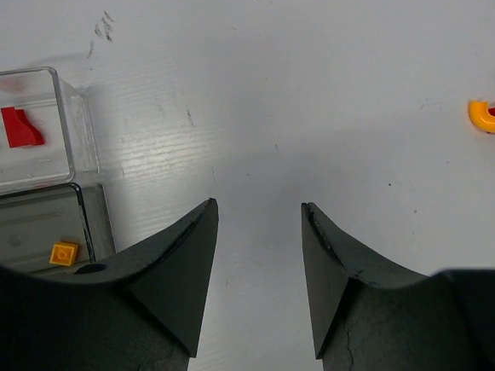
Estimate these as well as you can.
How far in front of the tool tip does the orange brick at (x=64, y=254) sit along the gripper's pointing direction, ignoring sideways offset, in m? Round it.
0.04 meters
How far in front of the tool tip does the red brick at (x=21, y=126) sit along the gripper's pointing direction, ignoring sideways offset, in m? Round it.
0.11 meters
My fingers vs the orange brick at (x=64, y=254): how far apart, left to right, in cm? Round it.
left 17 centimeters
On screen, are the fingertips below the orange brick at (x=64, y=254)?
no
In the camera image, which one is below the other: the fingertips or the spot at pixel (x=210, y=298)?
the spot at pixel (x=210, y=298)
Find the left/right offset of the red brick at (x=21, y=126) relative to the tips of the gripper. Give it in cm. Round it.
left 20 centimeters
